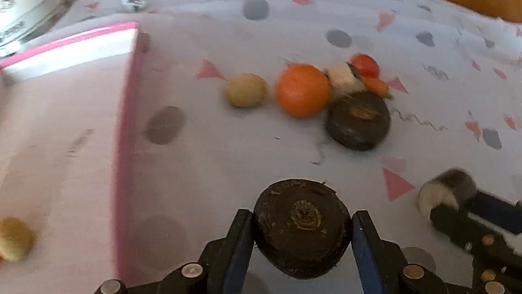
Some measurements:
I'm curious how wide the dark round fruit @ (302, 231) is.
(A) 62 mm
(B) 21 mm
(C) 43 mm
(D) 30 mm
C
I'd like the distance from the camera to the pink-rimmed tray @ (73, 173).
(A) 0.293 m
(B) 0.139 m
B
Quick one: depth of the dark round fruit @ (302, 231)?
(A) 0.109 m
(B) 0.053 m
A
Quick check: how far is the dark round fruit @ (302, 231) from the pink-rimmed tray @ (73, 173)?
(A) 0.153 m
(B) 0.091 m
A
